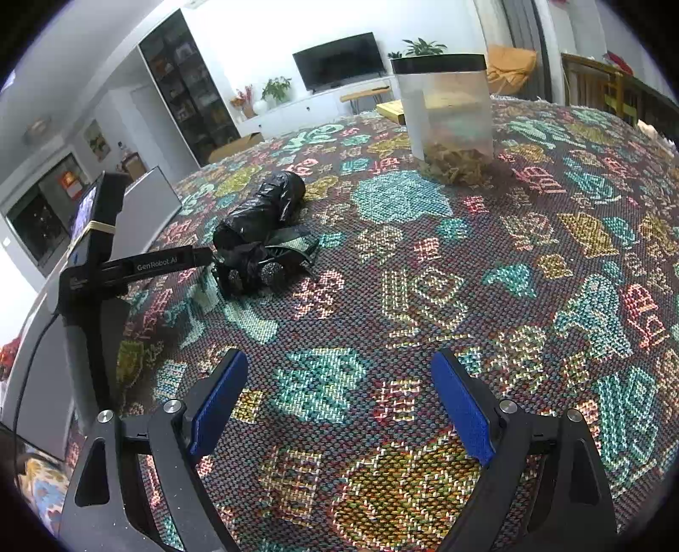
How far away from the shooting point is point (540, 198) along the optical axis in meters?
0.16

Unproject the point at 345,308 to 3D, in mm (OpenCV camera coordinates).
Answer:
(6, 16, 157)

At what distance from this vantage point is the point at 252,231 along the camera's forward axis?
0.705ft

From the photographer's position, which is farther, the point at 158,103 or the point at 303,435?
the point at 158,103

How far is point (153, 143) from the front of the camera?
2920 millimetres

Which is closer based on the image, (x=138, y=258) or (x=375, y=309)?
(x=375, y=309)

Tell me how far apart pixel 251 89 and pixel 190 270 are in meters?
3.12

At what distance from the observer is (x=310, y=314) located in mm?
161

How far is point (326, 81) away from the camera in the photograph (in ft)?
7.24

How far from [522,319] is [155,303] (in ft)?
1.05

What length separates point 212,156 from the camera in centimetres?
255.2

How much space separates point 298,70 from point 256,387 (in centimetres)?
309.2

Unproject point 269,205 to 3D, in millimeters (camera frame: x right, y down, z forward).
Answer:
(-62, -70, 230)

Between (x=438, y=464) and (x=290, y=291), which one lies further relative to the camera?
(x=290, y=291)

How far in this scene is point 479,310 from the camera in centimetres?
12.6

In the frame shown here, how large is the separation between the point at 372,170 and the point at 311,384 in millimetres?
234

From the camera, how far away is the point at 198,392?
7.5 centimetres
